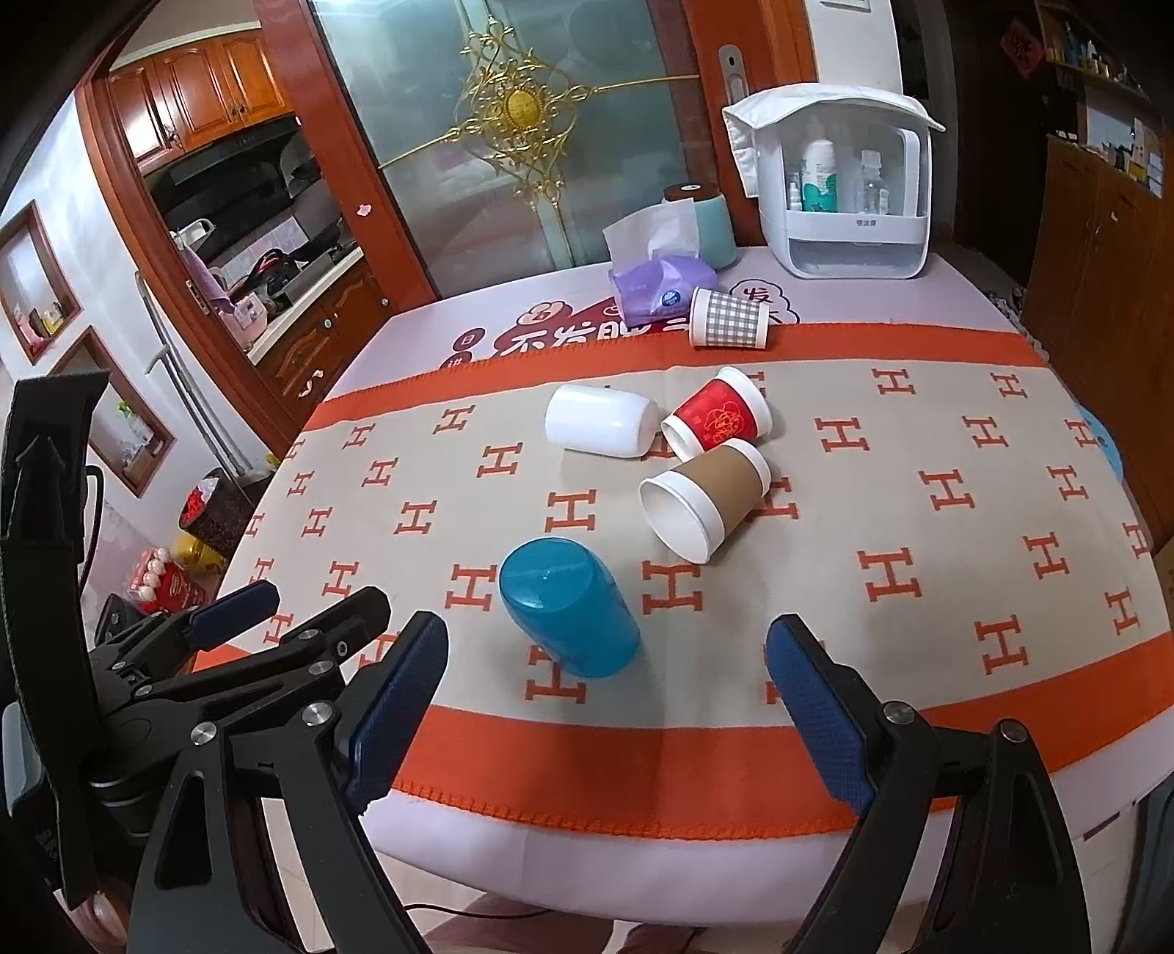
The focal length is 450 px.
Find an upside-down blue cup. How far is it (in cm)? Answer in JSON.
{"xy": [569, 613], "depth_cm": 24.4}
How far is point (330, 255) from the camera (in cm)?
157.4
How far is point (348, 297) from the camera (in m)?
1.607
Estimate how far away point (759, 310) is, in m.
0.462
